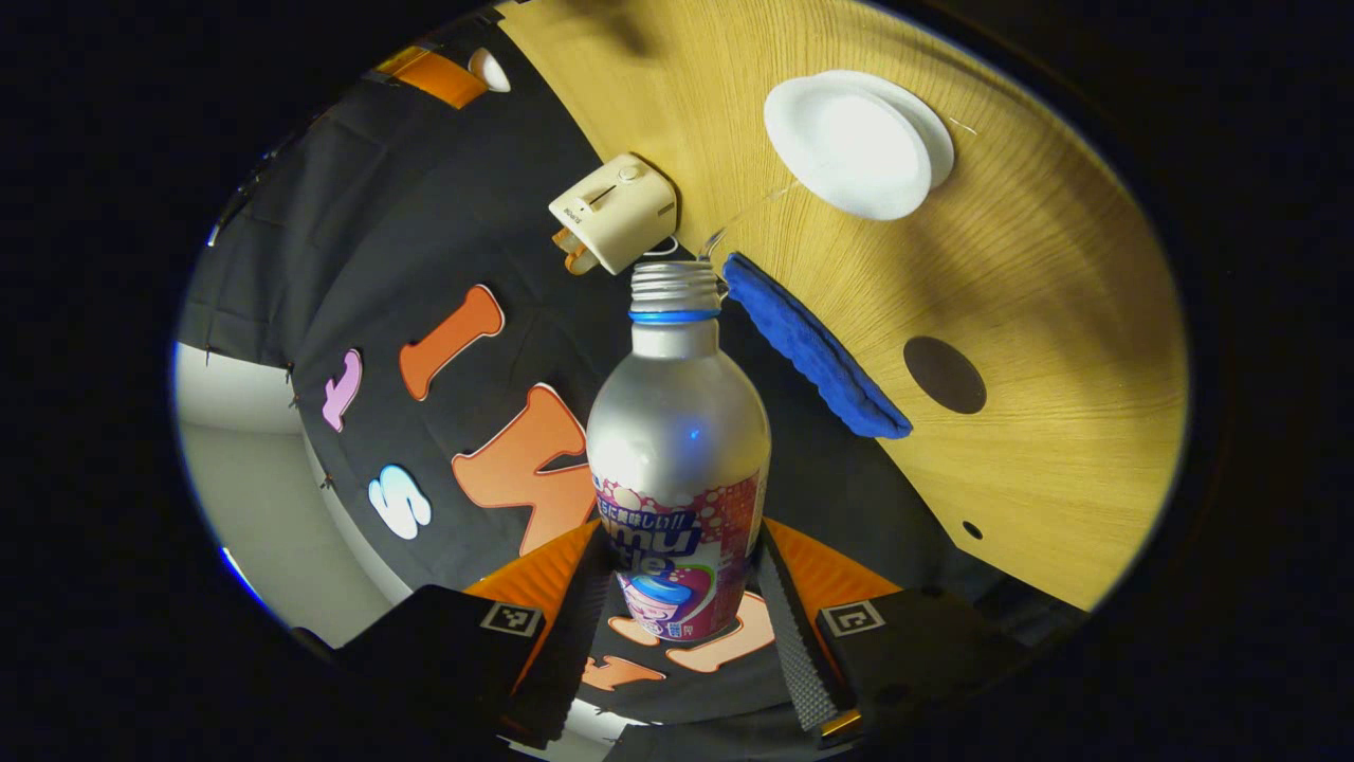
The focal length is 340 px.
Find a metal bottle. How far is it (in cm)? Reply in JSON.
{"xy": [679, 430], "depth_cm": 8.9}
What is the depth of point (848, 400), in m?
0.412
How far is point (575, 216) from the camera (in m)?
0.398
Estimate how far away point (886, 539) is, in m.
0.492
